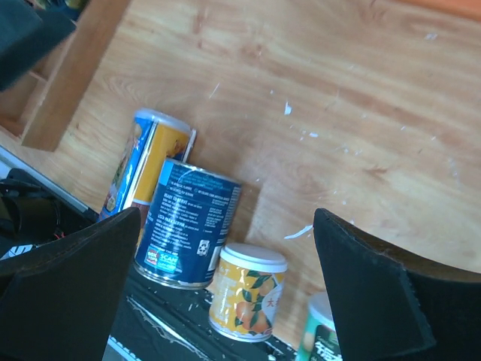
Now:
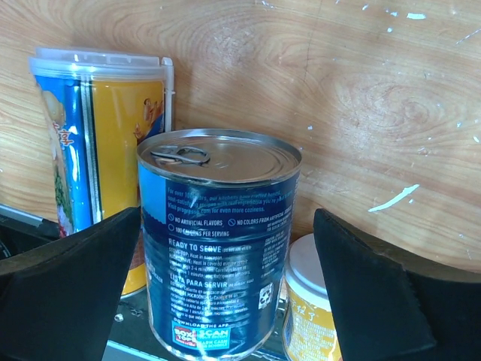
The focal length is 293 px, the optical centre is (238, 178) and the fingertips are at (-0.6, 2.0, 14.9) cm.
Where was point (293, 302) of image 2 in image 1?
[219, 267]
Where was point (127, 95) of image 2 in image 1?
[170, 134]
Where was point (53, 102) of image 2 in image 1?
[138, 128]
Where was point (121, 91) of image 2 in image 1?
[168, 131]
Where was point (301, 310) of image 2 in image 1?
[222, 269]
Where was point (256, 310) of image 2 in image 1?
[195, 253]
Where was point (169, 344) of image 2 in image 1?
[141, 265]
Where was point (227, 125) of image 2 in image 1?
[214, 170]
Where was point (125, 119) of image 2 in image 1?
[165, 144]
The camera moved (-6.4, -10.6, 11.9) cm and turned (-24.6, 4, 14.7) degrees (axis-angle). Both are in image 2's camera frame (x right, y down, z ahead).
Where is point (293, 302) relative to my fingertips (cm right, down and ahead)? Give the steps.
In image 1: (219, 267)
Lens distortion: small
Corrected for the turn = (219, 267) rotated by (24.6, -4, -14.7) degrees = (206, 144)
Disparity in y = 144 - 302 = -158 px
Pixels from centre = 144 - 178 = -34 px
Depth = (focal length * move down - pixels from centre * move ahead) / disparity = (293 * (-10.6) - (-34) * 11.9) / (-158) = (-3105.8 - (-404.6)) / (-158) = -2701.2 / (-158) = 17.1 cm
Right of the camera = (x - centre x) * depth / focal length = (293 - 238) * 17.1 / 293 = 3.2 cm
Down from the camera = (y - centre y) * depth / focal length = (302 - 178) * 17.1 / 293 = 7.2 cm
Offset = (right, down, depth) - fingertips = (3.2, 7.2, 17.1) - (-0.6, 2.0, 14.9) = (3.8, 5.2, 2.2) cm
Between the fingers? no
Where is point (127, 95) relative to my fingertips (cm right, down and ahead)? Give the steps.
In image 1: (170, 134)
Lens distortion: small
Corrected for the turn = (170, 134) rotated by (24.6, -4, -14.7) degrees = (106, 13)
Disparity in y = 13 - 95 = -82 px
Pixels from centre = 13 - 178 = -165 px
Depth = (focal length * move down - pixels from centre * move ahead) / disparity = (293 * (-10.6) - (-165) * 11.9) / (-82) = (-3105.8 - (-1963.5)) / (-82) = -1142.3 / (-82) = 13.9 cm
Right of the camera = (x - centre x) * depth / focal length = (127 - 238) * 13.9 / 293 = -5.3 cm
Down from the camera = (y - centre y) * depth / focal length = (95 - 178) * 13.9 / 293 = -3.9 cm
Offset = (right, down, depth) - fingertips = (-5.3, -3.9, 13.9) - (-0.6, 2.0, 14.9) = (-4.7, -5.9, -1.0) cm
Between the fingers? no
